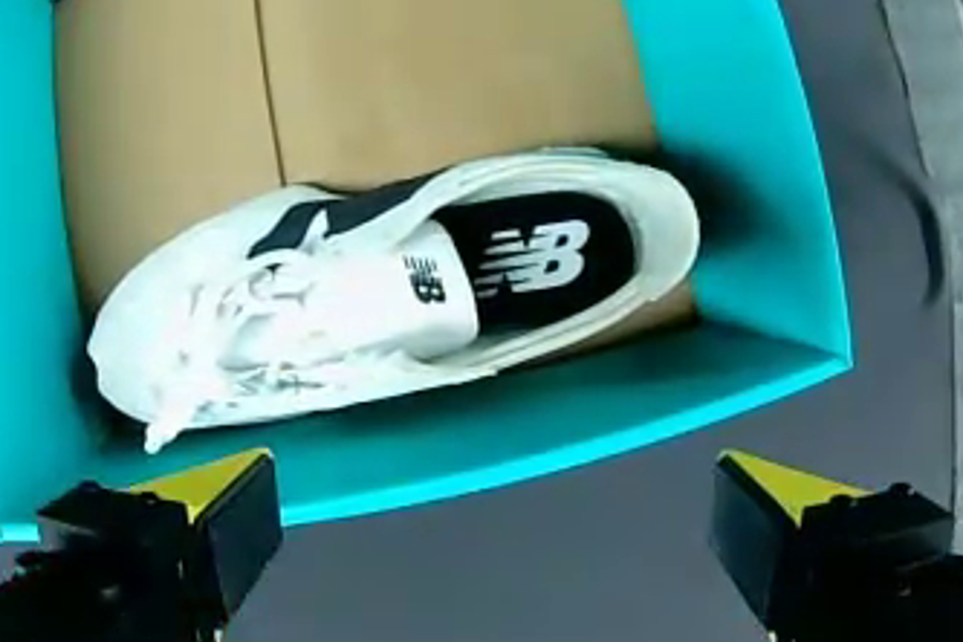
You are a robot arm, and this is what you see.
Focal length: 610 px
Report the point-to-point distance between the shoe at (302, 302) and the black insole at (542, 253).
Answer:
10.9 cm
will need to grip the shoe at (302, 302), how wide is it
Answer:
8.2 cm
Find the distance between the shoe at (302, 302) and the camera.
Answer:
23.4 cm
